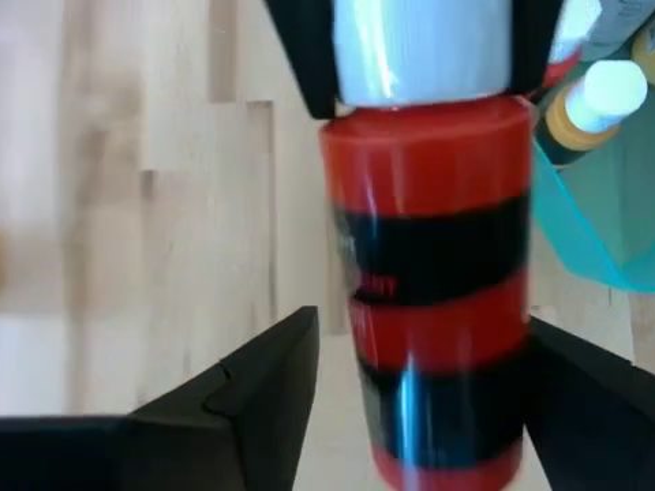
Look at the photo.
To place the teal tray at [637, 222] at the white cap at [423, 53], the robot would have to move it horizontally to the left in the image.
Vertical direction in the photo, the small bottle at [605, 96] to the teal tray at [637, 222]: down.
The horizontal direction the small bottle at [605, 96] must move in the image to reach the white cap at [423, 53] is left.
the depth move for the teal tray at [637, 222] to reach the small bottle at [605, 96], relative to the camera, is closer
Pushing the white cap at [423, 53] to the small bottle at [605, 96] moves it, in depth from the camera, farther
